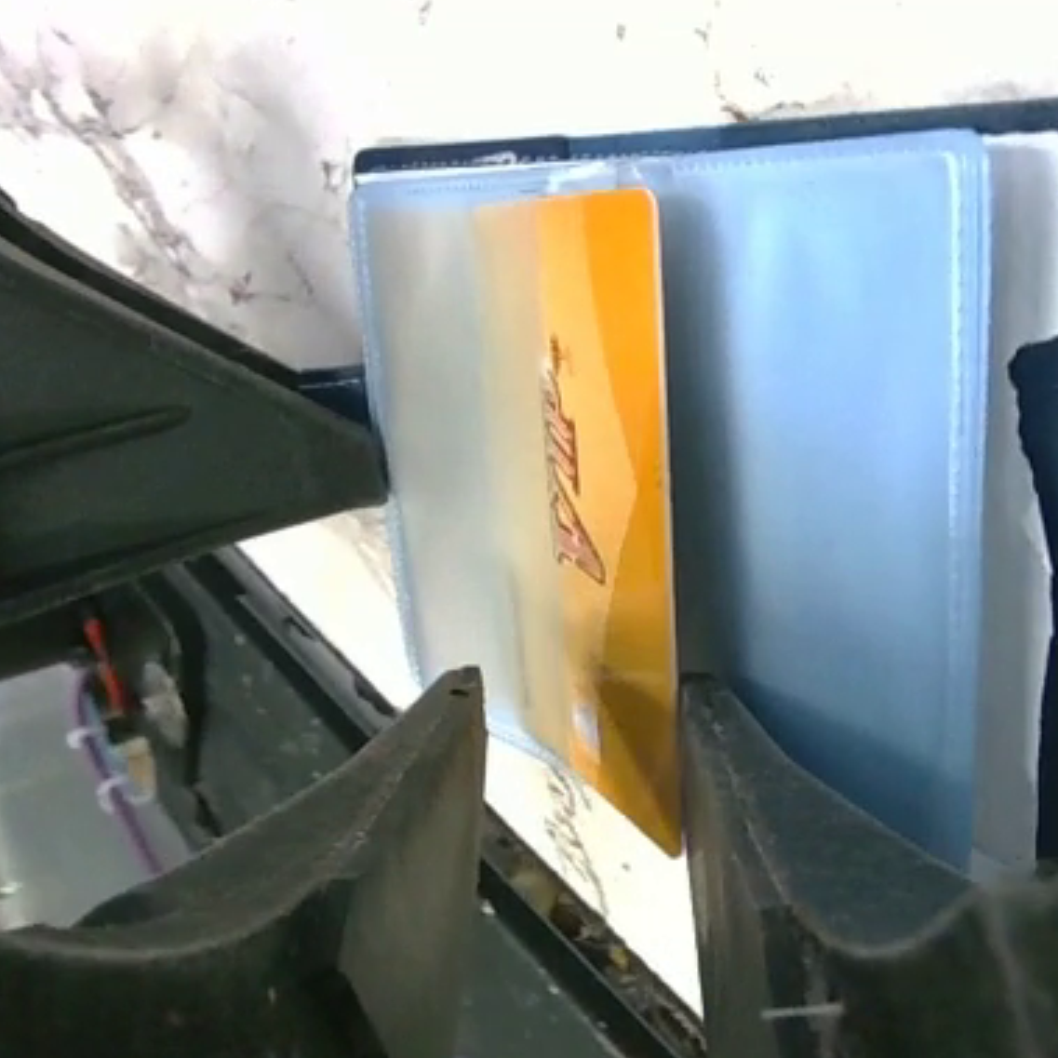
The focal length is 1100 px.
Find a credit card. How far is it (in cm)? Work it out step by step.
Pixel: (590, 436)
Edges: (562, 195), (593, 789)
Apparent span = √((593 - 562)² + (789 - 195)²) = 595 px
Physical span ≈ 8.5 cm
Depth = focal length × physical span / apparent span = 1100 × 8.5 / 595 = 15.7 cm
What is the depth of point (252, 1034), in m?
0.064
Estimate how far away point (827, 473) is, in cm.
11.9
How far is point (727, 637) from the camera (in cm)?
13.9
